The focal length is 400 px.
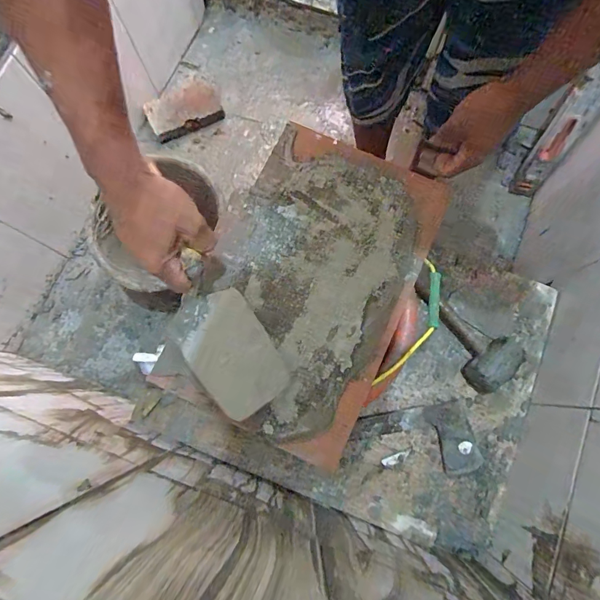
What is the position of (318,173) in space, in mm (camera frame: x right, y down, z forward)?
(25, -169, 530)

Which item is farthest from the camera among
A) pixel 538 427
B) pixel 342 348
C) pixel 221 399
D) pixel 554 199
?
pixel 554 199

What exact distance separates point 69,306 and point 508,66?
1.000 meters

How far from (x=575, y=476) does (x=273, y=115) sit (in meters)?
1.034

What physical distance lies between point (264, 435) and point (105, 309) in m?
0.665

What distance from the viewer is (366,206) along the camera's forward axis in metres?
0.517

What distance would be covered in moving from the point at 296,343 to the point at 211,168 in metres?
0.745

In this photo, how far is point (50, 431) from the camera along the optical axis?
0.517 metres

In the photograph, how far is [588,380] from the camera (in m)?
0.561

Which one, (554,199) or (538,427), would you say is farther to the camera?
(554,199)

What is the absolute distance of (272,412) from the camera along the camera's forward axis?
18.32 inches

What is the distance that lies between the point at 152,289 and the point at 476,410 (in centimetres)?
64.7

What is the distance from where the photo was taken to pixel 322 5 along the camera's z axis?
42.22 inches

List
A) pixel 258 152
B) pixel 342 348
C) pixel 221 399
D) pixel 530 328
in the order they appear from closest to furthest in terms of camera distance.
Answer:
pixel 221 399, pixel 342 348, pixel 530 328, pixel 258 152

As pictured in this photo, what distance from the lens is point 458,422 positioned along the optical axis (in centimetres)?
67.2

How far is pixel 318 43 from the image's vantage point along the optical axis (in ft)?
3.849

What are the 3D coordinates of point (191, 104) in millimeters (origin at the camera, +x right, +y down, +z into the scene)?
(-290, -524, 1056)

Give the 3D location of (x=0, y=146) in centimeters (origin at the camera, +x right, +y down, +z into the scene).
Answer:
(-53.8, -27.7, 71.0)

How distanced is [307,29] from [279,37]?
3.44 inches

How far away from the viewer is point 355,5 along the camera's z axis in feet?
1.963

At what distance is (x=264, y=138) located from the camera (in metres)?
1.088

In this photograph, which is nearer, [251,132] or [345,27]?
[345,27]

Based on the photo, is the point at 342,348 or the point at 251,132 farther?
the point at 251,132
